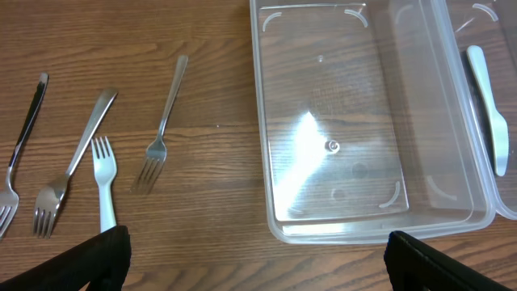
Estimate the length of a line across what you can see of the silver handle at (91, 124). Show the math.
Actual size ≈ 10.0 cm
Edge pixels: (71, 161), (112, 88)
Size in pixels = √((112 − 71)² + (161 − 88)²) = 84 px
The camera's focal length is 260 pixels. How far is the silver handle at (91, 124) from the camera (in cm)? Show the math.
Depth = focal length × actual size / size in pixels = 260 × 10.0 / 84 = 31.0 cm
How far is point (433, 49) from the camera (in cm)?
25.8
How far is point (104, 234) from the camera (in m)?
0.083
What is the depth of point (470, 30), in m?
0.368
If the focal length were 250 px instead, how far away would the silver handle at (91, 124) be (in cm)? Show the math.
Depth = focal length × actual size / size in pixels = 250 × 10.0 / 84 = 29.8 cm
